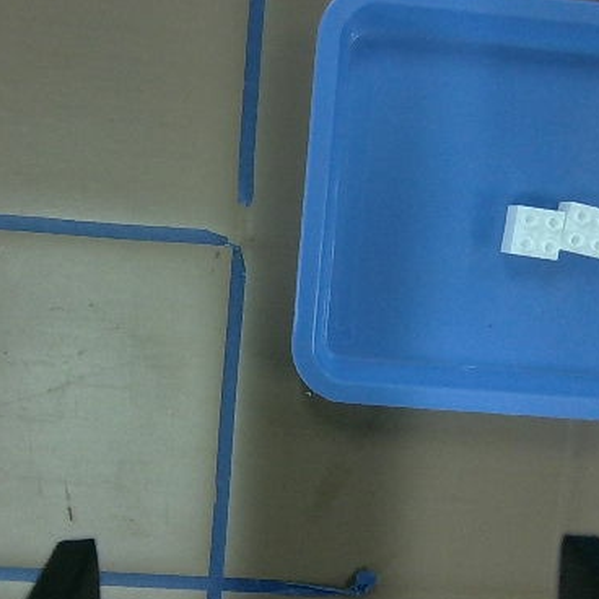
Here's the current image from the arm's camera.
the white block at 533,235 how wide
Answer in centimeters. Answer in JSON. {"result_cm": 3.7}
